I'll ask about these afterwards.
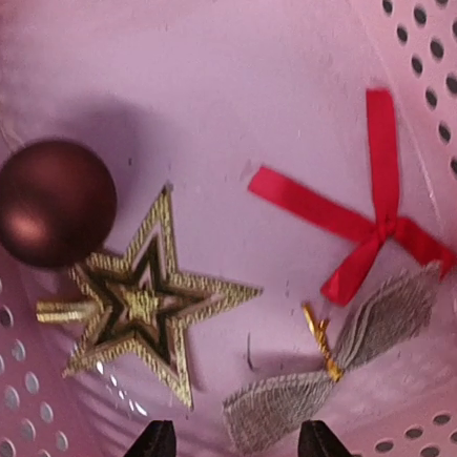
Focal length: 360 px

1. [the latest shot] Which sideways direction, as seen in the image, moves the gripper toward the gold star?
Left
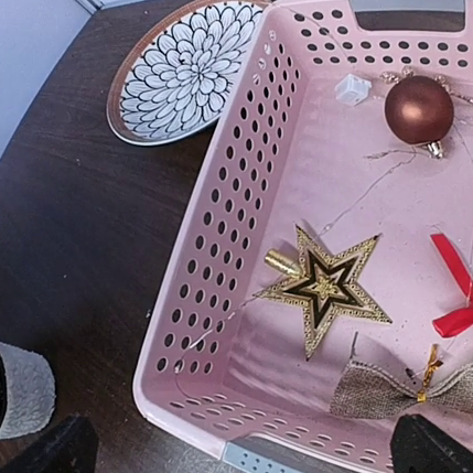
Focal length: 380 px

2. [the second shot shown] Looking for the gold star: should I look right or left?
Right
